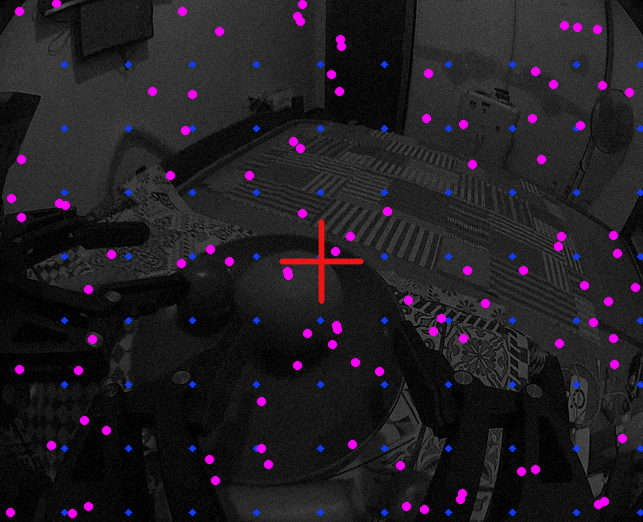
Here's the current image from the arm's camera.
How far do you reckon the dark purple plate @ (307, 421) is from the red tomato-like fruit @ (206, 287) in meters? I get 0.107 metres.
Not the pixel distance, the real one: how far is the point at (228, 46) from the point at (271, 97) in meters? About 0.505 metres.
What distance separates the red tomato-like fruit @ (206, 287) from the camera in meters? 0.164 metres or so.
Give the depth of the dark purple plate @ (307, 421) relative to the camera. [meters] 0.134 metres or so.
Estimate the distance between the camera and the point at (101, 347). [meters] 0.066 metres, roughly.
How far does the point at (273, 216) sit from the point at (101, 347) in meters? roughly 0.569 metres
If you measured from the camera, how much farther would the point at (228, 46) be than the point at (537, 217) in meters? Roughly 0.540 metres.
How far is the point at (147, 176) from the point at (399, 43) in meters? Somewhere around 2.366 metres.
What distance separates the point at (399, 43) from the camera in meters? That's 1.683 metres.
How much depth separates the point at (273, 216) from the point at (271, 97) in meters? My estimate is 0.930 metres.
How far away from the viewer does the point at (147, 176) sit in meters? 0.599 metres.
